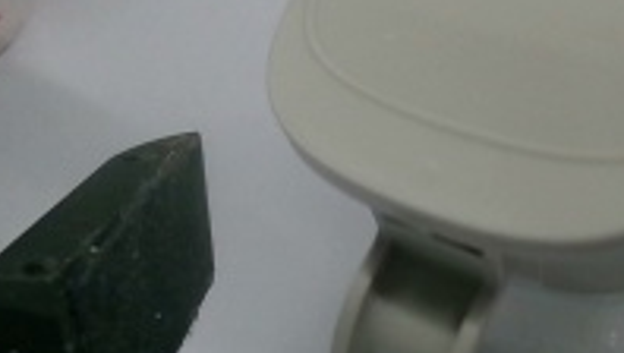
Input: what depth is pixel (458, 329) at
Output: 11.1 centimetres
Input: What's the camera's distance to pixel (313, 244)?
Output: 22.1 centimetres
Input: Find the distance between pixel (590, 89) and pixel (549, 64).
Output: 0.7 centimetres
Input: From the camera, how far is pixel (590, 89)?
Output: 9.1 centimetres
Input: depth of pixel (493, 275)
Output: 10.6 centimetres
